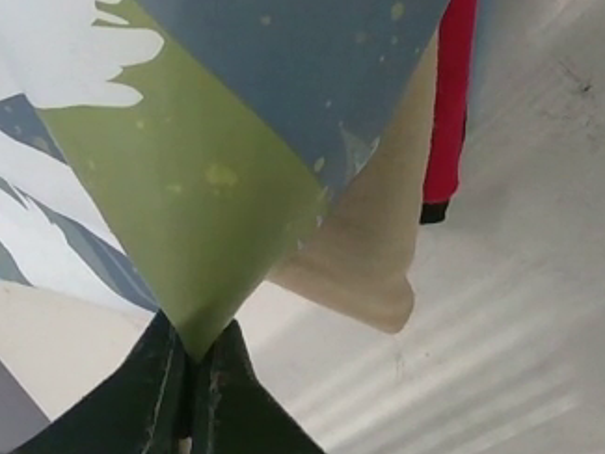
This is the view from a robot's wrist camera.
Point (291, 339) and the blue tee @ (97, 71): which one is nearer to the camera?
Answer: Going with the blue tee @ (97, 71).
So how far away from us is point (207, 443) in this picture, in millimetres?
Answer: 80 mm.
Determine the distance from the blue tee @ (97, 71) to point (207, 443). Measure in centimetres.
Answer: About 5.9 cm.
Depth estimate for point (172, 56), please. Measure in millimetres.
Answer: Somewhere near 104 mm.
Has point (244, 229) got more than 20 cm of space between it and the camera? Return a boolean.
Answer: False
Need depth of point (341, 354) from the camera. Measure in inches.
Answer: That's 10.2 in.
